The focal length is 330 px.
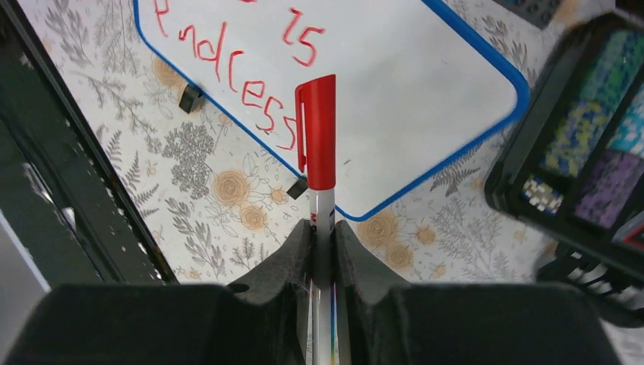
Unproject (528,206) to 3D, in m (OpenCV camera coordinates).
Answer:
(0.199, 0.020, 0.319)

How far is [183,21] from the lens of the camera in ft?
0.93

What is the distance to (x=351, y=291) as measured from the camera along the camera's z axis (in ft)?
0.23

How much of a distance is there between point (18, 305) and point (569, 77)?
644 millimetres

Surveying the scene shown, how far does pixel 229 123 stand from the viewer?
365 mm

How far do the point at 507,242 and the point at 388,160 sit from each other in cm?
21.1

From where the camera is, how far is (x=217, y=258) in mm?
379

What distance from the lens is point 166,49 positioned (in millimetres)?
320

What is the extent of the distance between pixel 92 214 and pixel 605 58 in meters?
0.55

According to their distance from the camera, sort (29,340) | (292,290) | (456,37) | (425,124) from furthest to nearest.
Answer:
(425,124), (456,37), (292,290), (29,340)

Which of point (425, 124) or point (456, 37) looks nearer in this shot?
point (456, 37)

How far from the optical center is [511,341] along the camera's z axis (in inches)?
1.19

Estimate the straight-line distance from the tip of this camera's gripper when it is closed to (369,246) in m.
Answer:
0.24

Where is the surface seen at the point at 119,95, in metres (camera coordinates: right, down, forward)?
(-0.228, -0.101, 0.361)

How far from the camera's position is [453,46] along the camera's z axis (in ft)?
0.60

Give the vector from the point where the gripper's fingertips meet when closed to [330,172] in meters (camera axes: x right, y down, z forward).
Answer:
(0.003, -0.024, -0.025)

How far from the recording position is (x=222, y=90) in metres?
0.32

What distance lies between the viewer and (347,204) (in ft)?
1.09

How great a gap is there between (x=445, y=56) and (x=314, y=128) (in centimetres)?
11.3

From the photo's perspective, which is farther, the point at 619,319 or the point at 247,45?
the point at 619,319

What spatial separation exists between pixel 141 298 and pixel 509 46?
422mm

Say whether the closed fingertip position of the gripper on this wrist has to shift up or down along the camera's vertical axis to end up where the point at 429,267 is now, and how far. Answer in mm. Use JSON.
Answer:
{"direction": "down", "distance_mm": 75}

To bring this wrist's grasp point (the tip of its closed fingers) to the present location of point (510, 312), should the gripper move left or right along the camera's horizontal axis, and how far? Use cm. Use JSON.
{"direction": "right", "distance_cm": 1.9}

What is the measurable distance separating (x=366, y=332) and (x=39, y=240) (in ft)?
1.54

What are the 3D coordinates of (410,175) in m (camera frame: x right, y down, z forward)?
(0.068, -0.009, 0.262)

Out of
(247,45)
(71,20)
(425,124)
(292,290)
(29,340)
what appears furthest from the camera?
(71,20)

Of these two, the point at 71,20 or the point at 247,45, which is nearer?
the point at 247,45
